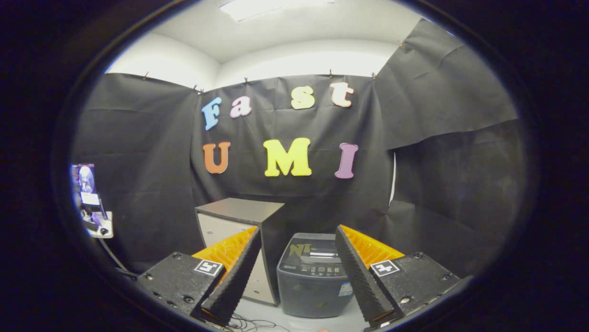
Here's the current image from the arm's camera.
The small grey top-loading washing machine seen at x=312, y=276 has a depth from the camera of 43.3 centimetres.
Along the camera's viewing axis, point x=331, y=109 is 105.0 centimetres out.
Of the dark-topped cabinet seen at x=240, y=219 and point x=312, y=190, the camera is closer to the dark-topped cabinet seen at x=240, y=219.
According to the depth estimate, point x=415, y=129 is 60.0 centimetres from the camera.
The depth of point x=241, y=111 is 114.6 centimetres.
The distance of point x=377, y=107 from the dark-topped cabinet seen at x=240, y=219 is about 122.3 centimetres.
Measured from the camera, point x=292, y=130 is 110.5 centimetres away.
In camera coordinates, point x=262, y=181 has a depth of 114.7 centimetres.
